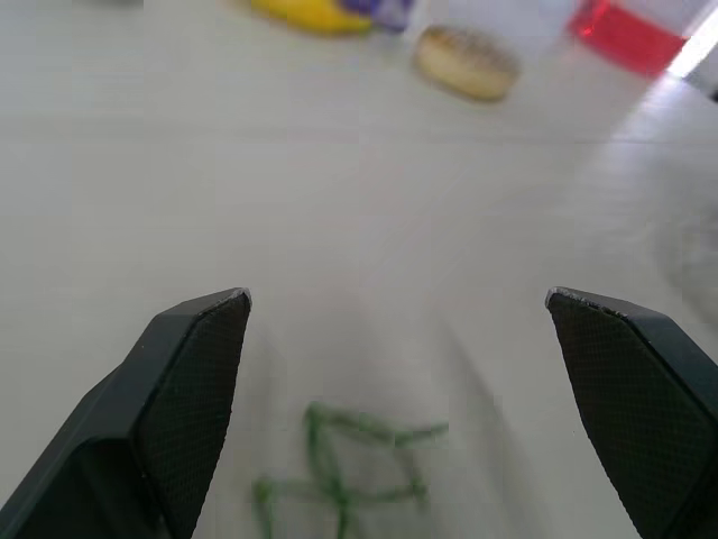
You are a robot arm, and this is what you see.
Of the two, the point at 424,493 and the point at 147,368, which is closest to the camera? the point at 147,368
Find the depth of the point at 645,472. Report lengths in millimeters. approximately 68 millimeters
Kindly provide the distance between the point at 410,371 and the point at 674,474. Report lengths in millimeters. approximately 102 millimeters
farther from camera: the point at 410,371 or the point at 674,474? the point at 410,371
